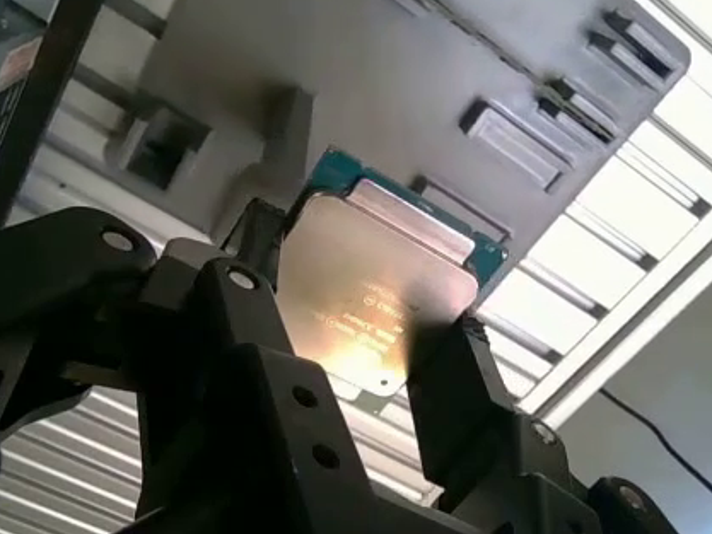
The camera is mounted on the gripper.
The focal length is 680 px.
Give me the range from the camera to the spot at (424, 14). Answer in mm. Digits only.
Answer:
297
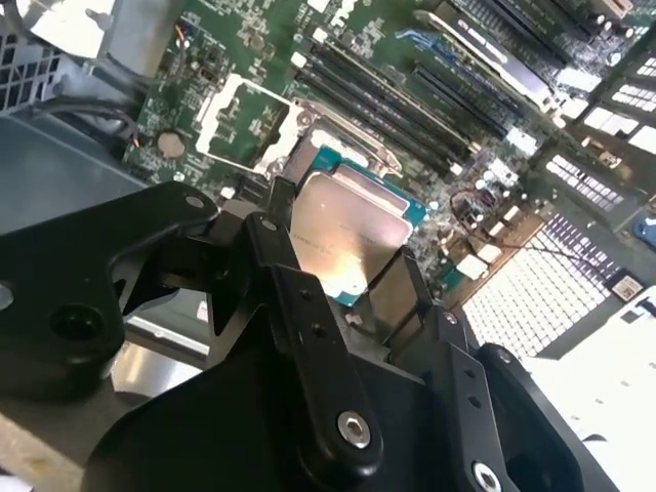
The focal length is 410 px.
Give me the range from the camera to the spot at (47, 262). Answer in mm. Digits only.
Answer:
67
